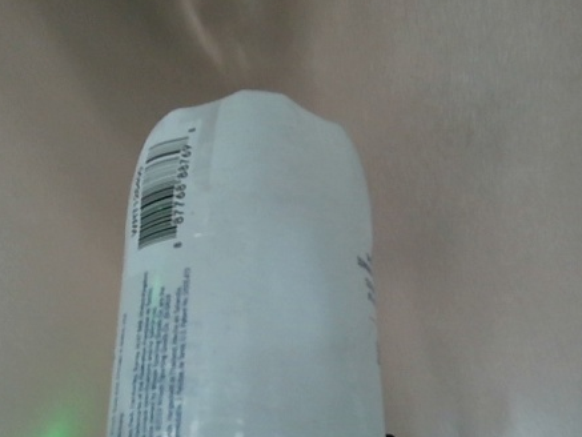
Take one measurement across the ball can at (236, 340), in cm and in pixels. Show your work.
Actual size ~ 6.4 cm
Edge pixels: (116, 340), (376, 340)
Size in pixels = 376 - 116 = 260 px
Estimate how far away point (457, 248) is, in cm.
29.3
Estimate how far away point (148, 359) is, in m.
0.117
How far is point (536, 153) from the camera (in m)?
0.244
